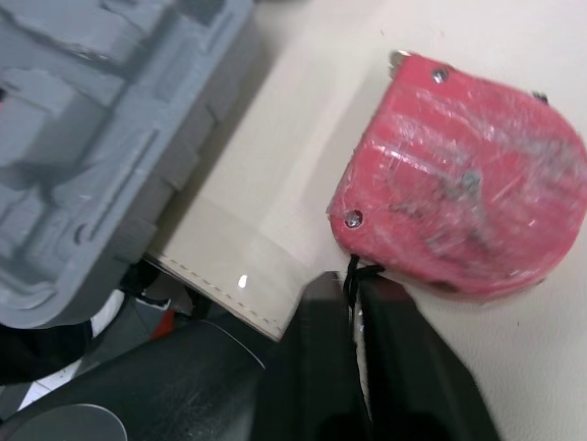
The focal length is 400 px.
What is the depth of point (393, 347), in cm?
6.7
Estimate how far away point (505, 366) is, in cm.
9.6
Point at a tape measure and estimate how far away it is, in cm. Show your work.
Position in the image: (469, 193)
Edges: (358, 143), (580, 226)
Size in pixels = √((580 - 358)² + (226 - 143)²) = 237 px
Actual size ≈ 5.4 cm
Depth = focal length × actual size / size in pixels = 400 × 5.4 / 237 = 9.1 cm
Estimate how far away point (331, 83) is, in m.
0.12
